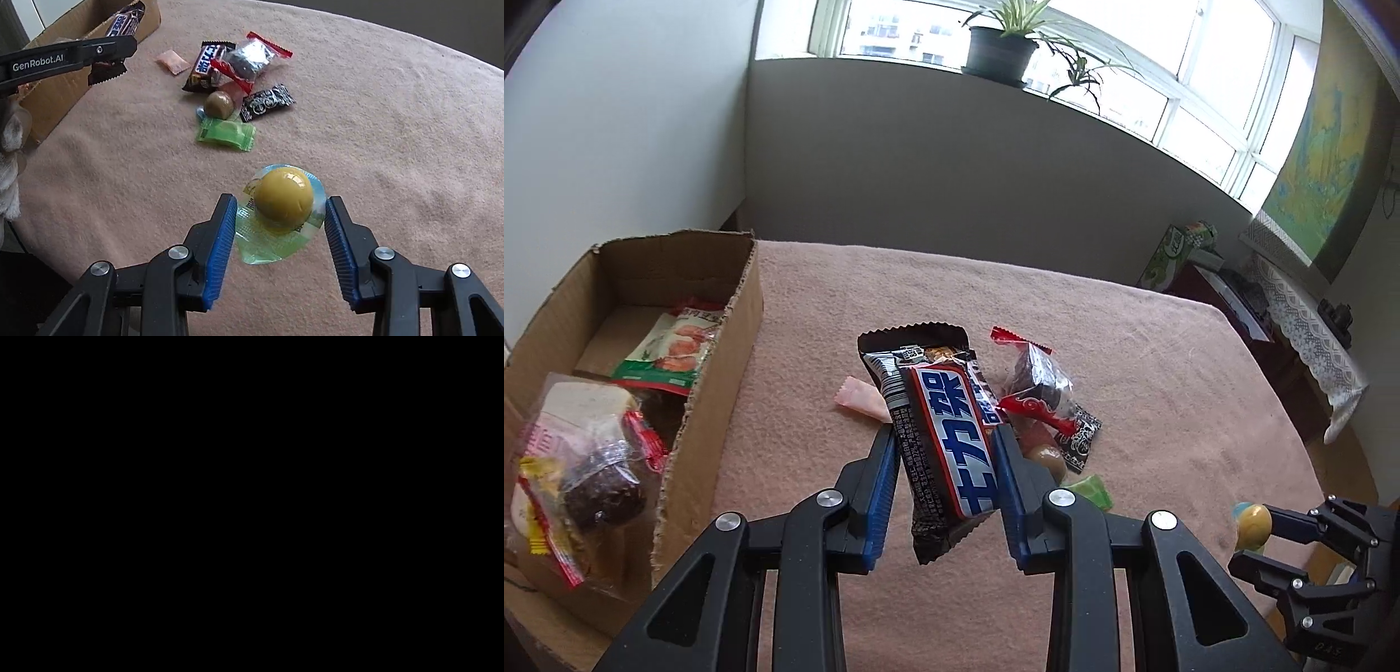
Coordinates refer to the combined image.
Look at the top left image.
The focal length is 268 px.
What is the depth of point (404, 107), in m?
0.242
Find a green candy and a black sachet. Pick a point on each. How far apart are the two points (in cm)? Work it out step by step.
Green candy: pixel (227, 135), depth ≈ 21.4 cm
Black sachet: pixel (268, 102), depth ≈ 23.6 cm
Gap across the image ≈ 4.4 cm
Depth gap = 23.6 - 21.4 = 2.2 cm
Straight-line distance = sqrt(gap across the image^2 + depth gap^2) = sqrt(4.4^2 + 2.2^2) = 4.9 cm
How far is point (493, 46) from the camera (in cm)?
58.8
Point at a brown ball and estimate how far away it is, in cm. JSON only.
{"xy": [220, 104], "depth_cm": 22.6}
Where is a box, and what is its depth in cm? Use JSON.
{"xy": [59, 102], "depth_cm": 22.6}
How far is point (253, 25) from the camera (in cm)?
33.3
